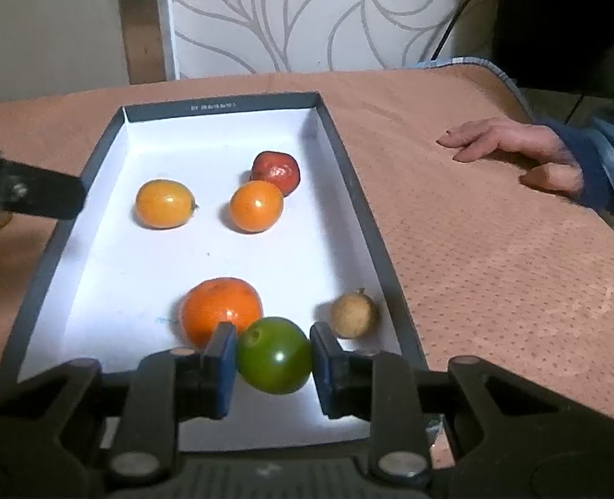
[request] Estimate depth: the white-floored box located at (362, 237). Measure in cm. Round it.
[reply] 26 cm
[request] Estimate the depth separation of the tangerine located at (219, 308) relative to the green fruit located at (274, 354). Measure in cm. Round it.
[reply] 6 cm
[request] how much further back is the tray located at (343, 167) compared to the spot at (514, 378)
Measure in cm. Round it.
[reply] 22 cm
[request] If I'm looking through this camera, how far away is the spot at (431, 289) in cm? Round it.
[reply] 26 cm
